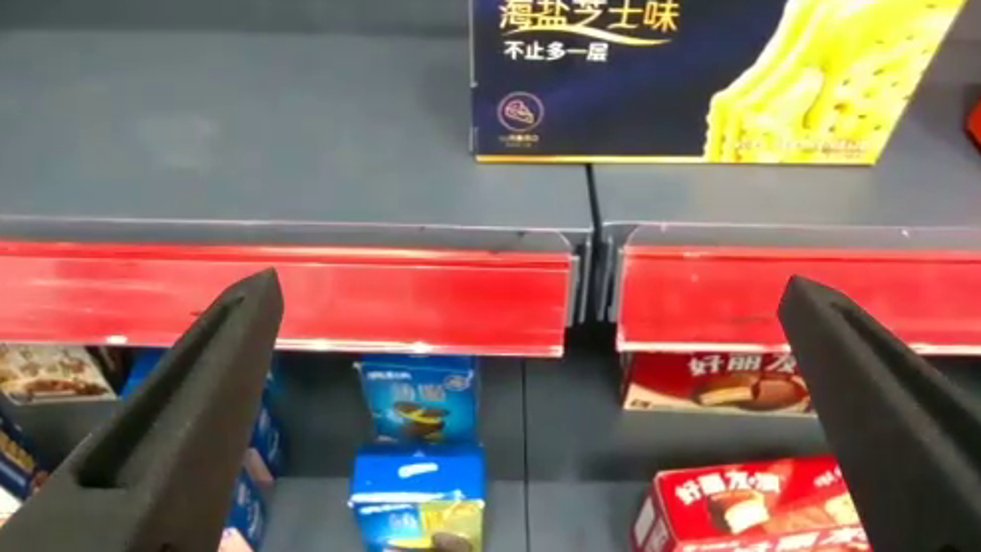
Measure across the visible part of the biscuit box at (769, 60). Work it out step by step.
Physical size ≈ 15.1 cm
Edges: (471, 60), (930, 60)
Size in pixels = 930 − 471 = 459 px
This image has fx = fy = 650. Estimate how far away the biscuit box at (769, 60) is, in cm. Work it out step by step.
Depth = focal length × physical size / size in pixels = 650 × 15.1 / 459 = 21.4 cm
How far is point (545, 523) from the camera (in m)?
0.56
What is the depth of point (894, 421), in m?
0.09
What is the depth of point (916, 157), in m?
0.25
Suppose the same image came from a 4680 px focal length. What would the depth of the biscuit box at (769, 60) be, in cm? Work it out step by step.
Depth = focal length × physical size / size in pixels = 4680 × 15.1 / 459 = 154.0 cm
